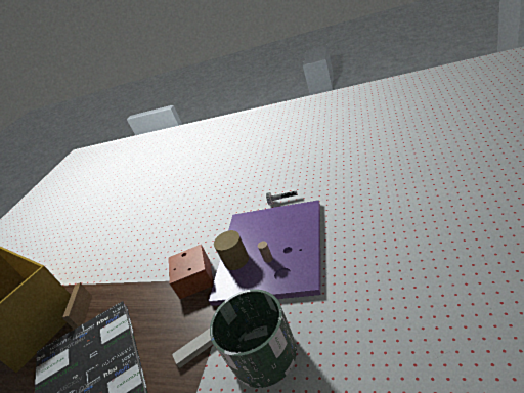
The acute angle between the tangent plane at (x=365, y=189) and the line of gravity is 90°.
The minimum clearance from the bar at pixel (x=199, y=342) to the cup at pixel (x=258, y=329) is 2.1 centimeters.
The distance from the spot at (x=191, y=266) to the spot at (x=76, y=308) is 20.7 centimeters.
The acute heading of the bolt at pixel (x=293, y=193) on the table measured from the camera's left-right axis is 4°.
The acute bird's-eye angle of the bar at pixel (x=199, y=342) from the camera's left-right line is 31°.
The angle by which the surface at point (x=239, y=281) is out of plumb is 90°.
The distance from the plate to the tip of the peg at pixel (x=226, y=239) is 4.6 centimeters.
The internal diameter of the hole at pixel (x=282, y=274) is 2.6 centimeters.
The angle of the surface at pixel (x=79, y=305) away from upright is 0°.
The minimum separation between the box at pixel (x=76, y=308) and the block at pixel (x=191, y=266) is 16.4 centimeters.
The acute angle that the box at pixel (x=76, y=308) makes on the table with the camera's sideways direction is 82°.
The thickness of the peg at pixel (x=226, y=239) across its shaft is 4.3 centimeters.
